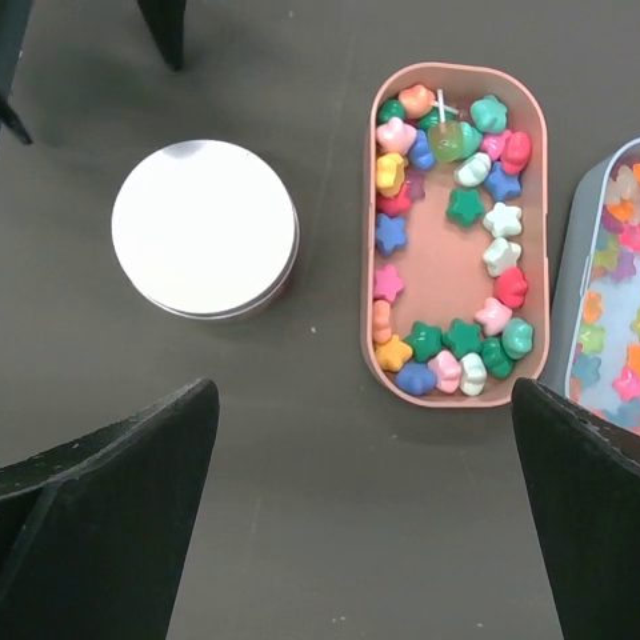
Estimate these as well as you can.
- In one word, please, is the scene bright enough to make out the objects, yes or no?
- Yes
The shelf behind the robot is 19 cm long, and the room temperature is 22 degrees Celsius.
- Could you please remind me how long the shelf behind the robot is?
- The shelf behind the robot is 19 cm long.
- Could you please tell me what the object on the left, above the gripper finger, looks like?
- It looks like a round container with a plain white or silvery lid.
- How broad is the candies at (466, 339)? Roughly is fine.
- approx. 2 cm
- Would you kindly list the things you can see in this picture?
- I can see a pink tray of colourful star-shaped pieces, part of a blue-grey tray with more colourful pieces, a round lidded container, and dark gripper fingers on a dark surface.
